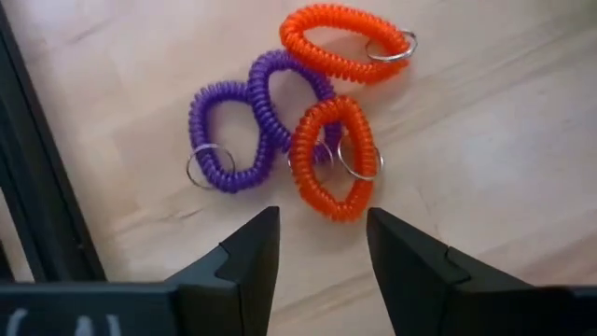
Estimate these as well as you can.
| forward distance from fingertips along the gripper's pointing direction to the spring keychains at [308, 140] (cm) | 3.8 |
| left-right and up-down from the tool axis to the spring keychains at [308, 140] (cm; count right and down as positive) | (-0.7, -2.1) |
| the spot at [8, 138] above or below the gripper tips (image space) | above |
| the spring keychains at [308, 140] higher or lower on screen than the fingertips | higher |
